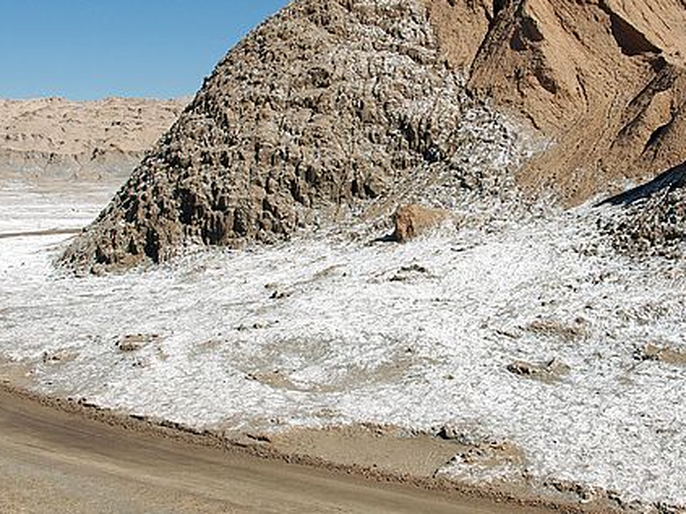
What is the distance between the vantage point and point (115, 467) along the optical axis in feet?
48.6

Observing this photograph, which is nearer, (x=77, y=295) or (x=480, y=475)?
(x=480, y=475)

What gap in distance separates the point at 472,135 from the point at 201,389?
17.8 m

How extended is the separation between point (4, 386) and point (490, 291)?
12666mm

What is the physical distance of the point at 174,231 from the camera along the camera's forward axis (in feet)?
106

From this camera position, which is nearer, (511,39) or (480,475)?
(480,475)

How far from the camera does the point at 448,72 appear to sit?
34.4 meters

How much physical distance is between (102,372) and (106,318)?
17.4 ft

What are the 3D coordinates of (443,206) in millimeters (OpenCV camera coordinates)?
(3703, -1819, 29706)

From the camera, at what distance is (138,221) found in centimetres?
3364

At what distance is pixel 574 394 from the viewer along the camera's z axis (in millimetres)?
16318

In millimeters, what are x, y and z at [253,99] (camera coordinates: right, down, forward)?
(-3651, -6493, 34533)

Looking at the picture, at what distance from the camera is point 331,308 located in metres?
22.3

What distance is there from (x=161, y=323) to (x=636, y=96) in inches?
756

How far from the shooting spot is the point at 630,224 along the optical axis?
75.8ft

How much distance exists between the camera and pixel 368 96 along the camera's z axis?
33.6 metres

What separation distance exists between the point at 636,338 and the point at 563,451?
17.0ft

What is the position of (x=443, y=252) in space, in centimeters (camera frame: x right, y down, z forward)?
(327, -14, 2616)

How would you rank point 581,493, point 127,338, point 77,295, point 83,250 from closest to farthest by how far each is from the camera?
point 581,493 < point 127,338 < point 77,295 < point 83,250

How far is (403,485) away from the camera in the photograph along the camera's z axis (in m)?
13.9

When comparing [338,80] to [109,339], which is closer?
[109,339]

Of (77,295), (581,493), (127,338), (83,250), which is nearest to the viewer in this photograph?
(581,493)

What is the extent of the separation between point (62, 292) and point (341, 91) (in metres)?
13.4
